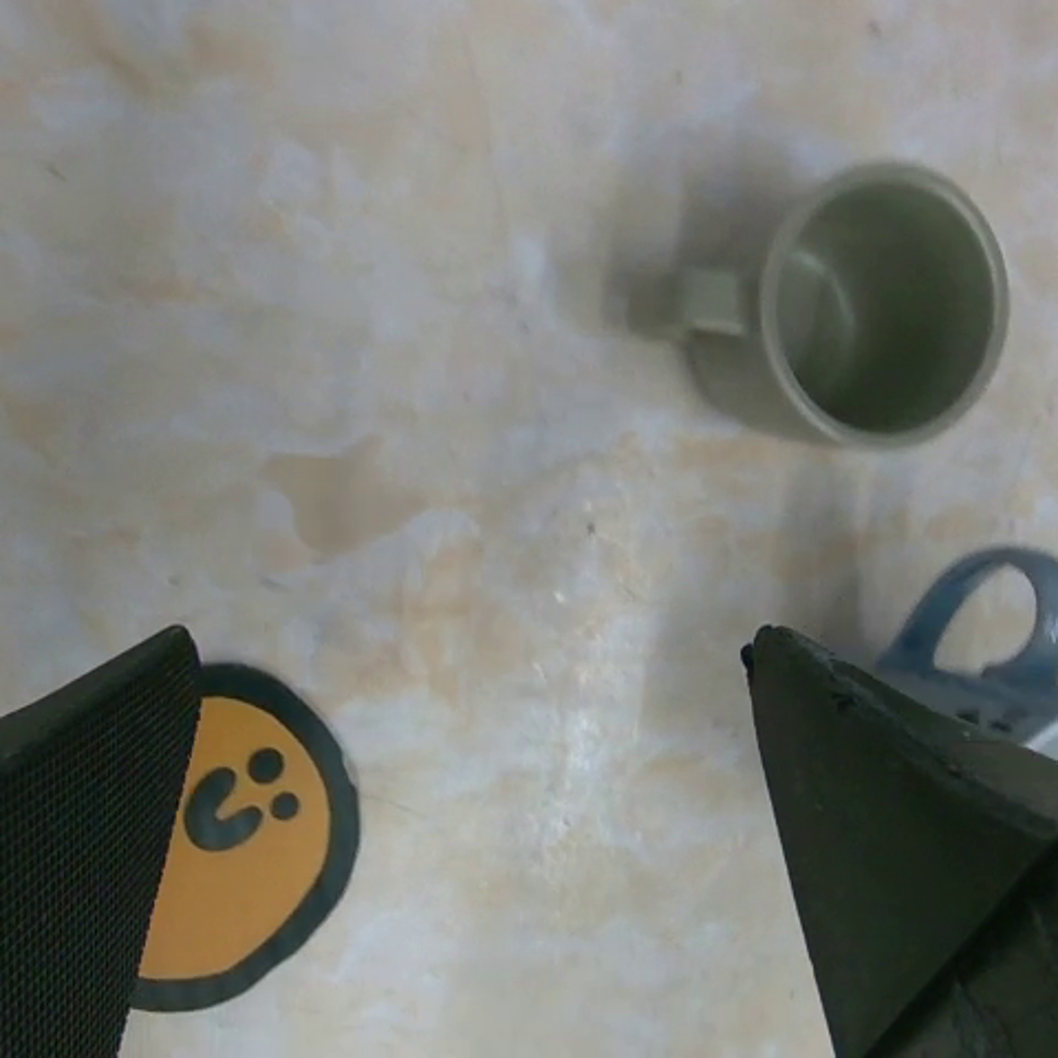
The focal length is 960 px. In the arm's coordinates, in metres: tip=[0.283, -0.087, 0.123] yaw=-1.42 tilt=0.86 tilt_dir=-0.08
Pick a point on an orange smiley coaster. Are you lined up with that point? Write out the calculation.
Orange smiley coaster: pixel (267, 832)
Where the gripper would land if lowered straight down: (369, 588)
Offset right in the picture ≈ -0.026 m
Offset up in the picture ≈ -0.063 m
Picture right, in the arm's axes = (cos(yaw), sin(yaw)) = (cos(-1.42), sin(-1.42)) = (0.150, -0.989)
Picture up, in the arm's axes = (-sin(yaw), cos(yaw)) = (0.989, 0.150)
Move = offset right × picture right + offset up × picture up = -0.026 × (0.150, -0.989) + (-0.063) × (0.989, 0.150) = (-0.066, 0.016) m
Target = tip + move = (0.283, -0.087) + (-0.066, 0.016) = (0.217, -0.071) m
Distance to move = √((-0.066)² + 0.016²) = 0.068 m
Lined up (within 0.02 m)? 0.068 ≥ 0.02, so no
